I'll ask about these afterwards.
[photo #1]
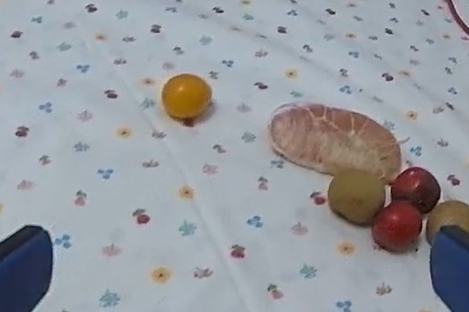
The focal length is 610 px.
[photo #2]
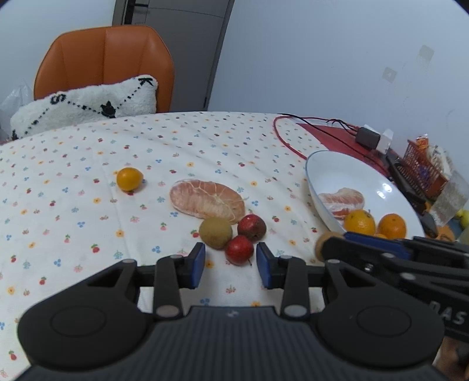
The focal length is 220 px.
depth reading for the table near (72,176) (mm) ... 198
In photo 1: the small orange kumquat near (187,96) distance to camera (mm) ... 319
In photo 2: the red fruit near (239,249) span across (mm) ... 24
